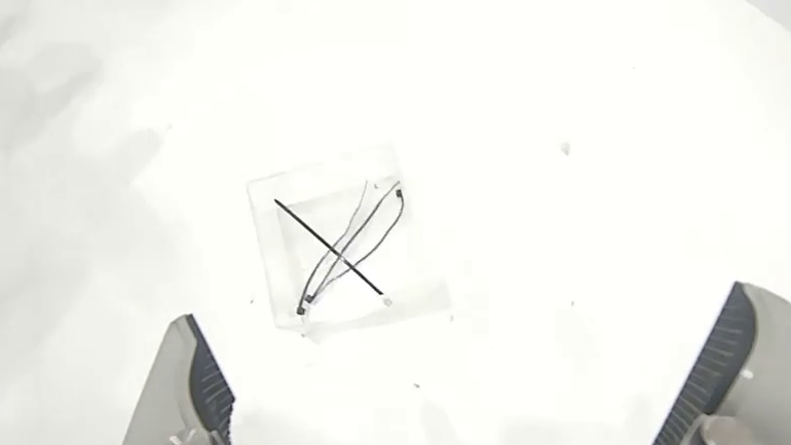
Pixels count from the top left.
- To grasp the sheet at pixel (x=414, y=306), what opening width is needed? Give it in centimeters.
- 11.2cm
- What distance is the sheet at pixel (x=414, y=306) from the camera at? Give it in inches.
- 12.2in
